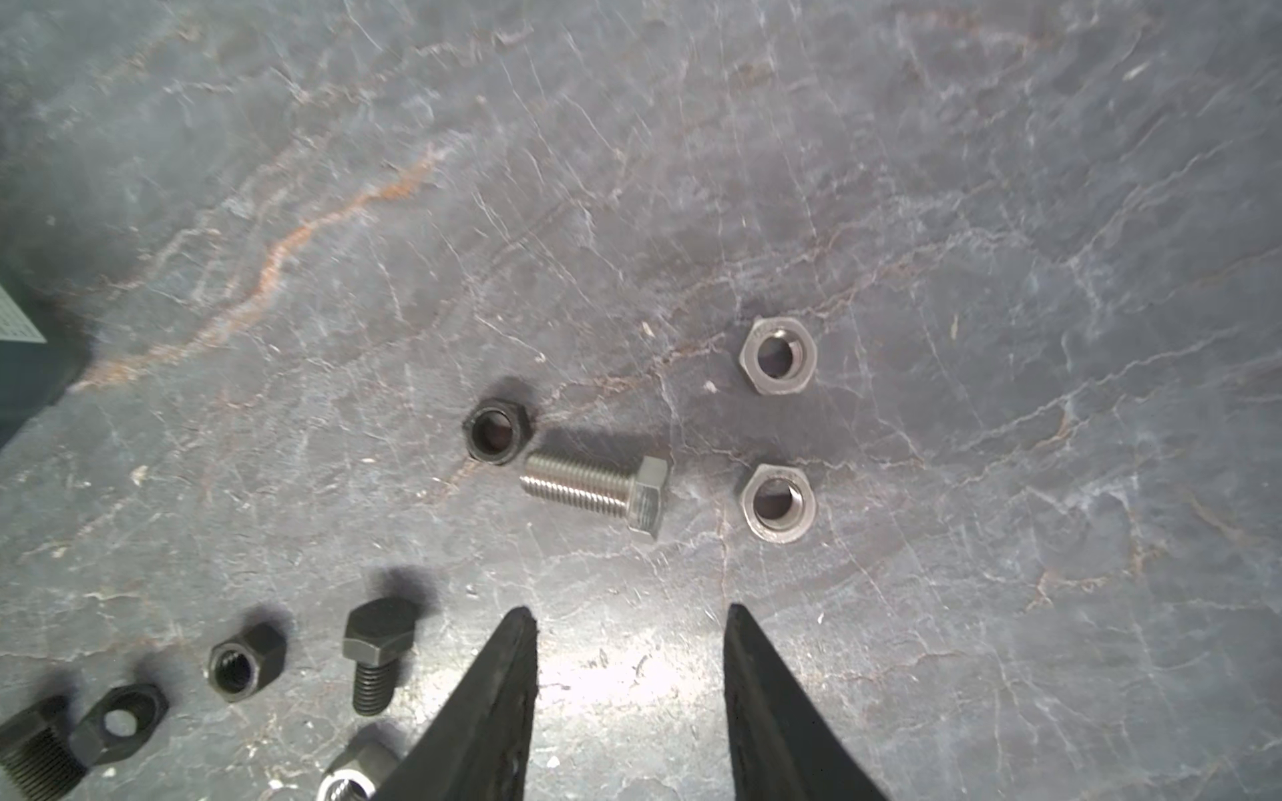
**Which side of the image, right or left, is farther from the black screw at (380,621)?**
right

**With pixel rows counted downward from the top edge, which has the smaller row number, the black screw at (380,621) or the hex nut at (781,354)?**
the hex nut

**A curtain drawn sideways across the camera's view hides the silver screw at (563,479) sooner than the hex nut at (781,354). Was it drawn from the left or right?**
left

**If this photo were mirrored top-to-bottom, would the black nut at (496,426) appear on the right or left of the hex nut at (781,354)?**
left

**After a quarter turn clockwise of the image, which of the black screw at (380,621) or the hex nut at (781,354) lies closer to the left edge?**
the black screw

